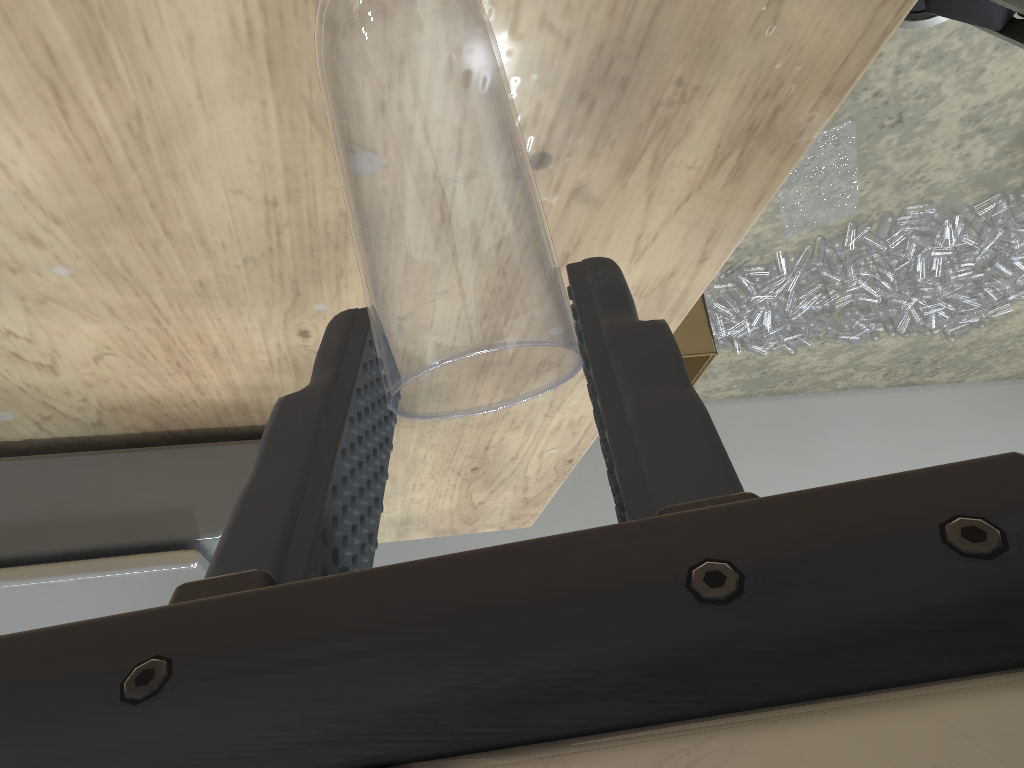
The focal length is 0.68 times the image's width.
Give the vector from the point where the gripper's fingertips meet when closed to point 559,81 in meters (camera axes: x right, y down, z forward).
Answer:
(0.026, -0.108, 0.130)

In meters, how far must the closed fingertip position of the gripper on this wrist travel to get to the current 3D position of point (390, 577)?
0.09

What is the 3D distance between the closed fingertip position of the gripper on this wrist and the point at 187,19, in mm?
170

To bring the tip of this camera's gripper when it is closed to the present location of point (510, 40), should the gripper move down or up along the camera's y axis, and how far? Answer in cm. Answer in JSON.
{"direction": "up", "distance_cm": 11.4}

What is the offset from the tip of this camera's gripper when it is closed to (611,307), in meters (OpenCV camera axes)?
(0.024, -0.001, -0.027)

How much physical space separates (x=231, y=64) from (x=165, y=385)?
260 mm

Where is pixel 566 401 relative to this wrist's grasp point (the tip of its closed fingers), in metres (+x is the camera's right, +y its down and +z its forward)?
(0.051, 0.027, 0.422)

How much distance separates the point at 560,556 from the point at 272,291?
0.35 m

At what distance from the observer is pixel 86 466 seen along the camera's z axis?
1.590ft

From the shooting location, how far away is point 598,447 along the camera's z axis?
284.8 centimetres

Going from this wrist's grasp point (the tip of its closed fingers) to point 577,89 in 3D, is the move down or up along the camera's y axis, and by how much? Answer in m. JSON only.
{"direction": "up", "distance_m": 0.106}

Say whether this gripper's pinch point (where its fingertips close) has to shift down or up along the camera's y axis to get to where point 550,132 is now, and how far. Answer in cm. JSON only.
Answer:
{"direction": "up", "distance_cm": 9.6}

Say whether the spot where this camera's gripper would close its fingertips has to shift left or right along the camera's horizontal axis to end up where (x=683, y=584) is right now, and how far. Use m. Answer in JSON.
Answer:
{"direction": "right", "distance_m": 0.021}

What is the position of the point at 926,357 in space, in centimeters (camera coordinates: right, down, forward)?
(174.1, -11.1, 298.0)

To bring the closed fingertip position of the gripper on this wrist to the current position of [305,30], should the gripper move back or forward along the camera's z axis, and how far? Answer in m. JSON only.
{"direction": "forward", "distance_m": 0.094}

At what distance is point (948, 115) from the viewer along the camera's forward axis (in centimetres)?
164.7

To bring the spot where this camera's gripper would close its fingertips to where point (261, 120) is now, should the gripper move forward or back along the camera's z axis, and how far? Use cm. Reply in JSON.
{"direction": "forward", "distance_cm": 12.5}

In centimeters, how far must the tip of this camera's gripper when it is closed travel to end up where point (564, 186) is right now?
20.6

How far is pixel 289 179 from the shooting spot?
1.010 ft

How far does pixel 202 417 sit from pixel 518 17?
0.37 m
